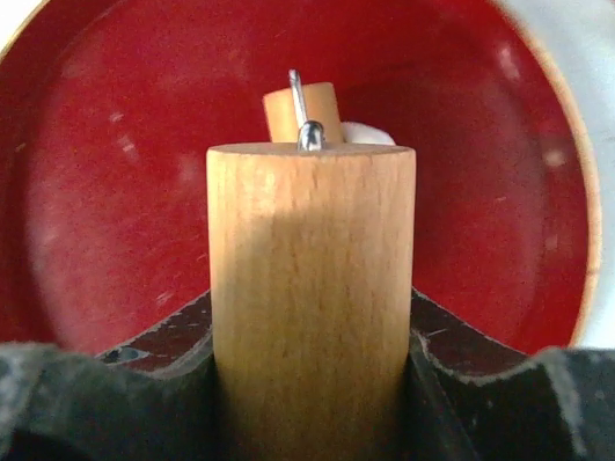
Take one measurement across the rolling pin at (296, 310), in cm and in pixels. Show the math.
Physical size ≈ 3.3 cm
Edge pixels: (212, 310), (409, 310)
Size in pixels = 409 − 212 = 197 px
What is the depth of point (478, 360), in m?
0.07
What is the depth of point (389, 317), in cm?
8.1
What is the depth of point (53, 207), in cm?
25.5
